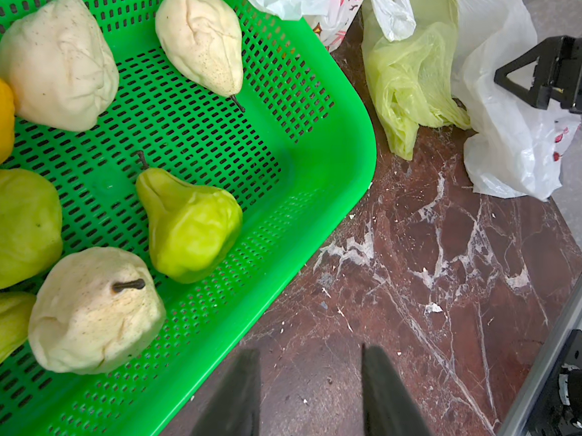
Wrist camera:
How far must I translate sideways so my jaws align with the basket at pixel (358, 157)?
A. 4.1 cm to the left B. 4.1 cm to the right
B

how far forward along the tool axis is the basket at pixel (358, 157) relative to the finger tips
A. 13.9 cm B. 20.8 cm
B

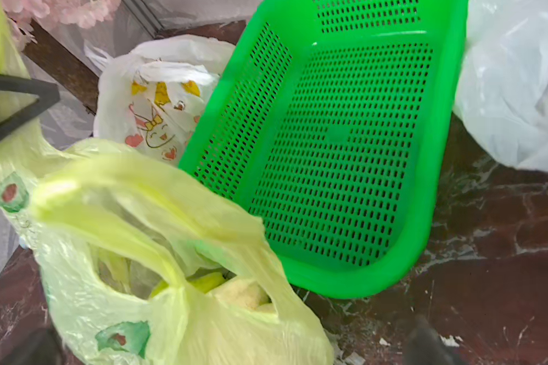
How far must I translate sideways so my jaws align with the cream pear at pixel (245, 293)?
1.0 cm to the right

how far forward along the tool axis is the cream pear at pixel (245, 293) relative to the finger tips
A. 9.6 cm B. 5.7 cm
A

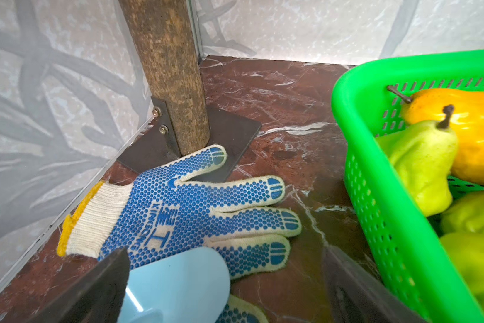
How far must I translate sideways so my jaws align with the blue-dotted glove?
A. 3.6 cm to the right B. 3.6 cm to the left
B

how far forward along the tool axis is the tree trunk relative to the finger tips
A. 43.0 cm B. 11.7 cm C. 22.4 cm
B

